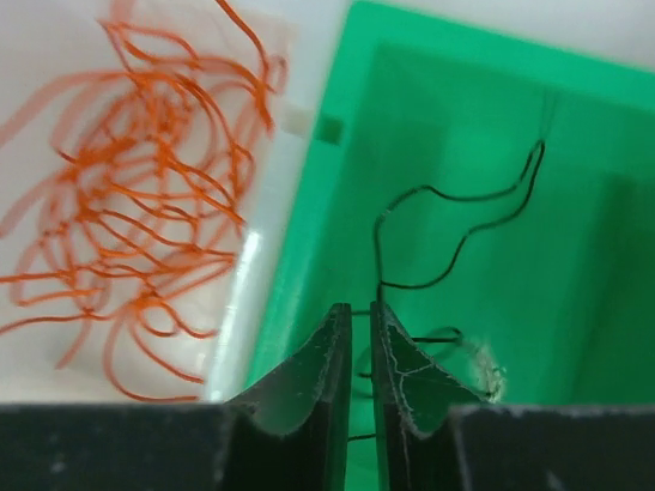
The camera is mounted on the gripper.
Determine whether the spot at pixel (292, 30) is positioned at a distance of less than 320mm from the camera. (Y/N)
Y
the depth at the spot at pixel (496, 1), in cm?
20.2cm
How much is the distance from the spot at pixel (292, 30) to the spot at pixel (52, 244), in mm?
140mm
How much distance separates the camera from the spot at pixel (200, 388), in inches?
8.8in
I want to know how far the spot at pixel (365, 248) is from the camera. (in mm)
208mm
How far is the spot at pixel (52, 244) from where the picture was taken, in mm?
236mm
